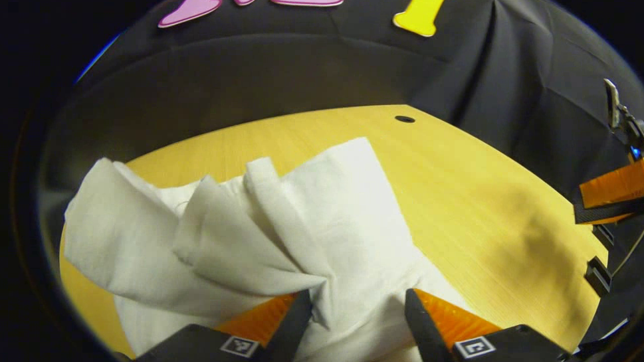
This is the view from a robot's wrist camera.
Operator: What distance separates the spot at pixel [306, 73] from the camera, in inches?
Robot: 16.1
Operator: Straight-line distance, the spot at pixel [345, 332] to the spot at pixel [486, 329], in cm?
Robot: 9.3
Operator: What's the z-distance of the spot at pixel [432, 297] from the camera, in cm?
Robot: 10.4
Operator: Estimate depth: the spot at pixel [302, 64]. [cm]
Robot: 38.6
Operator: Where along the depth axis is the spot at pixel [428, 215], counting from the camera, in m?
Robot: 0.216
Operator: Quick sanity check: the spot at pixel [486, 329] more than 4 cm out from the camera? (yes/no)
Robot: Yes
